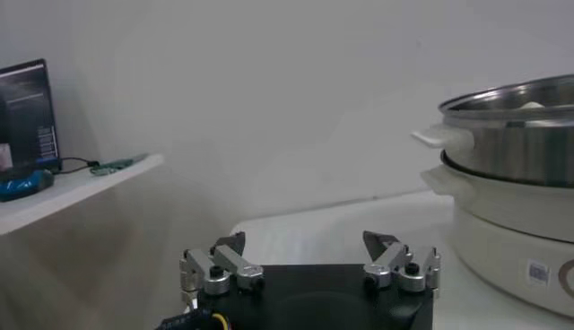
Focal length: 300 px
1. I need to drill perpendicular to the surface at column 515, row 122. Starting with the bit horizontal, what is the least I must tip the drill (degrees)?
approximately 0 degrees
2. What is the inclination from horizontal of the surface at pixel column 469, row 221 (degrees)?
approximately 88 degrees
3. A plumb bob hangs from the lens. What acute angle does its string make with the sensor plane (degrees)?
approximately 13 degrees
